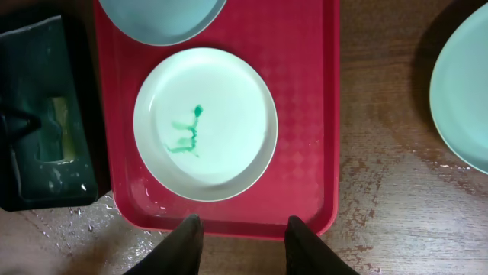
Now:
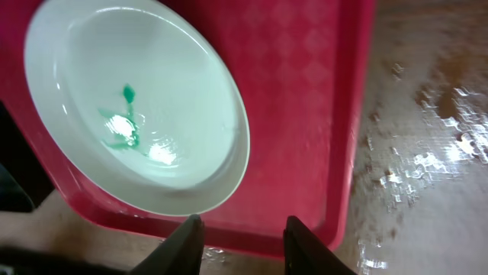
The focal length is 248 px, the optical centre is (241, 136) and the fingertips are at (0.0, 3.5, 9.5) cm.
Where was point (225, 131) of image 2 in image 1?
[258, 135]
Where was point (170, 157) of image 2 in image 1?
[214, 157]
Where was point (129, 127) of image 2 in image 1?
[190, 134]
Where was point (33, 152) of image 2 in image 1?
[108, 159]
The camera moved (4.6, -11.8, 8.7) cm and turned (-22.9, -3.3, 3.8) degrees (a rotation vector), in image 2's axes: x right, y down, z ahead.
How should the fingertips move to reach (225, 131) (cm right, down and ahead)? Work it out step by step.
Match in image 1: (258, 135)
Lens distortion: small
With the camera's turn undone = (258, 135) rotated by (22.9, 3.3, -3.8) degrees = (271, 28)
Shift in y = 28 - 131 = -103 px
Pixels from centre = 28 - 136 = -108 px
Depth = (focal length × move down - pixels from centre × move ahead) / shift = (248 × (-11.8) - (-108) × 8.7) / (-103) = (-2926.4 - (-939.6)) / (-103) = -1986.8 / (-103) = 19.3 cm
Right of the camera = (x - centre x) × depth / focal length = (225 - 241) × 19.3 / 248 = -1.2 cm
Down from the camera = (y - centre y) × depth / focal length = (131 - 136) × 19.3 / 248 = -0.4 cm
From the fingertips = (right, down, depth) - fingertips = (-1.2, -0.4, 19.3) - (0.0, 3.5, 9.5) = (-1.2, -3.9, 9.8) cm
Between the fingers? no
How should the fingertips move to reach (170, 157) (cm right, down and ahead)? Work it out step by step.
Match in image 1: (214, 157)
Lens distortion: small
With the camera's turn undone = (214, 157) rotated by (22.9, 3.3, -3.8) degrees = (226, 57)
Shift in y = 57 - 157 = -100 px
Pixels from centre = 57 - 136 = -79 px
Depth = (focal length × move down - pixels from centre × move ahead) / shift = (248 × (-11.8) - (-79) × 8.7) / (-100) = (-2926.4 - (-687.3)) / (-100) = -2239.1 / (-100) = 22.4 cm
Right of the camera = (x - centre x) × depth / focal length = (170 - 241) × 22.4 / 248 = -6.4 cm
Down from the camera = (y - centre y) × depth / focal length = (157 - 136) × 22.4 / 248 = 1.9 cm
From the fingertips = (right, down, depth) - fingertips = (-6.4, 1.9, 22.4) - (0.0, 3.5, 9.5) = (-6.4, -1.6, 12.9) cm
Between the fingers? no
